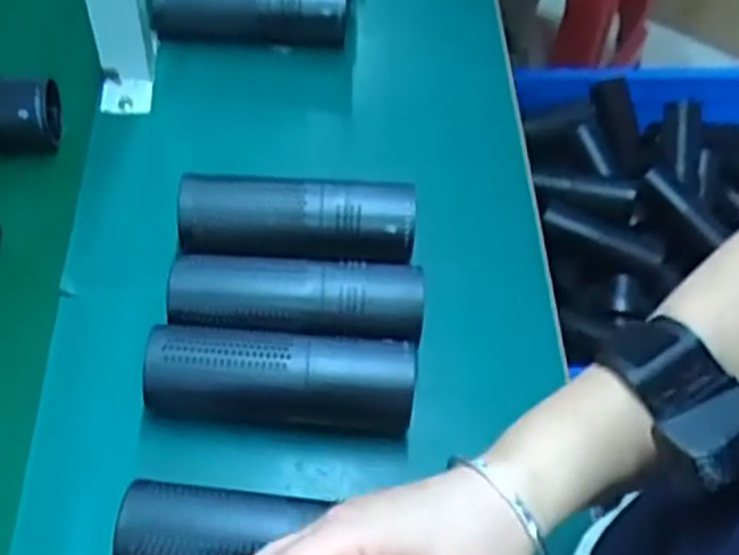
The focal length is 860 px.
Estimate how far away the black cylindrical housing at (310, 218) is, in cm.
61.3
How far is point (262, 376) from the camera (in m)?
0.520
